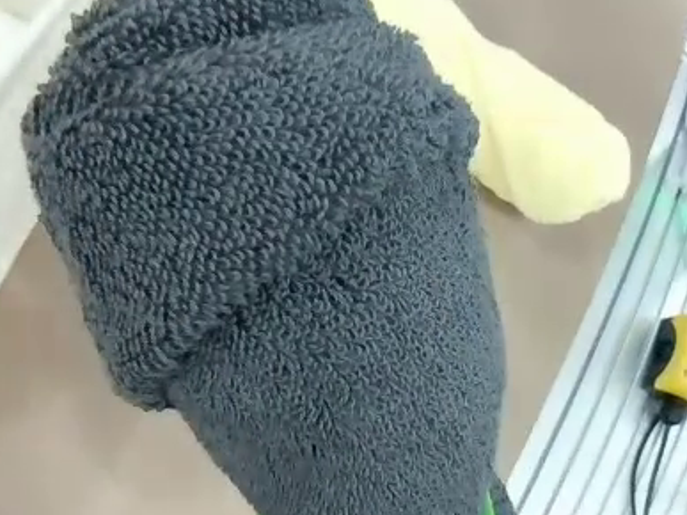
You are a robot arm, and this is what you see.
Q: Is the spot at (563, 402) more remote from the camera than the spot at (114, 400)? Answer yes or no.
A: Yes
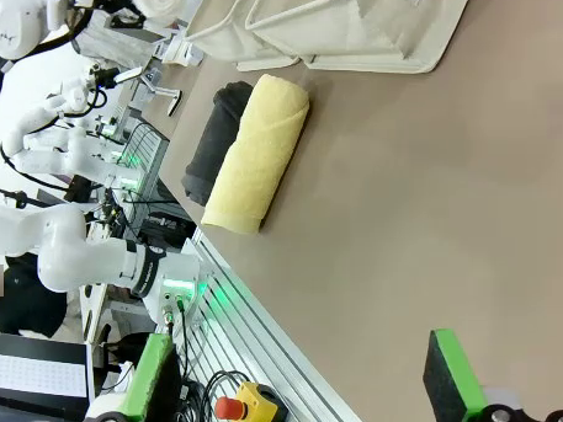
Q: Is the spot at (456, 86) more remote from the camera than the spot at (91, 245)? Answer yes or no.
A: No
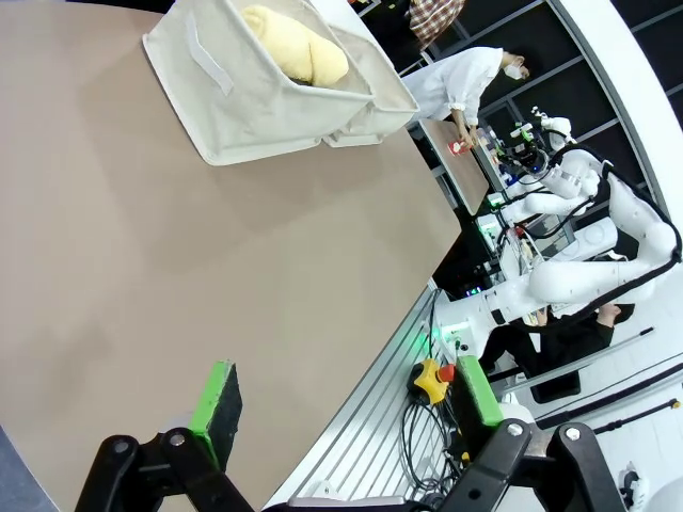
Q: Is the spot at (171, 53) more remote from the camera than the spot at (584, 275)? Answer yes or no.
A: No
